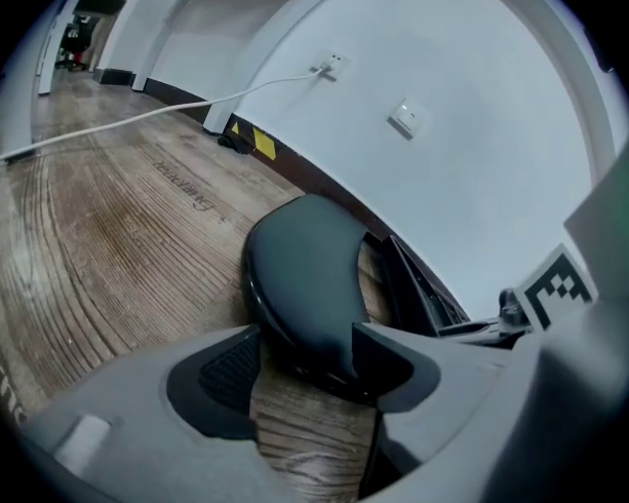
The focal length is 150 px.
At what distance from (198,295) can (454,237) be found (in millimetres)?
680

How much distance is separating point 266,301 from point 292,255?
1.82 inches

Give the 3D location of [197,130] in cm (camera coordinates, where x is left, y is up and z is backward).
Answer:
(35.7, 36.9, -33.0)

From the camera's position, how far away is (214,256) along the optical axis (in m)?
0.143

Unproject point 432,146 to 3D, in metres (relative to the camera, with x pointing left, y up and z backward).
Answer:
(-0.341, 0.302, -0.331)

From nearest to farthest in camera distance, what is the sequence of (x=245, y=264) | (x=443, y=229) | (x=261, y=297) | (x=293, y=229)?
(x=261, y=297) → (x=245, y=264) → (x=293, y=229) → (x=443, y=229)

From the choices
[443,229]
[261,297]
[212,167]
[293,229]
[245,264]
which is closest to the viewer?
[261,297]

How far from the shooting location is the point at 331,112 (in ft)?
1.132

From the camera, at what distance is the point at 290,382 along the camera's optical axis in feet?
0.344

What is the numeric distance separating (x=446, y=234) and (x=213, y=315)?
2.111ft

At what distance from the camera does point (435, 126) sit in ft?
0.987

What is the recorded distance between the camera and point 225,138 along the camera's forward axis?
360 mm

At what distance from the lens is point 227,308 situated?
117 millimetres

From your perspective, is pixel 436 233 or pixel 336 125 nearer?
pixel 336 125

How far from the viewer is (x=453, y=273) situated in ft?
1.645

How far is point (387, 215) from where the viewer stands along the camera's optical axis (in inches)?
18.06

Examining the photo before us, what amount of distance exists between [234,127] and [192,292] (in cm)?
54.8

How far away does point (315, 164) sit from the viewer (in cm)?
42.5

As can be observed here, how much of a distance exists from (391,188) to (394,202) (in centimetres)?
4.6

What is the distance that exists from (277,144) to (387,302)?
519 mm

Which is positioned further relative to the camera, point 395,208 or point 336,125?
point 395,208

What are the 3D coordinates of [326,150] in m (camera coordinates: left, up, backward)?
(-0.036, 0.294, -0.402)

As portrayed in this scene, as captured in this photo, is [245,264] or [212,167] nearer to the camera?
[245,264]
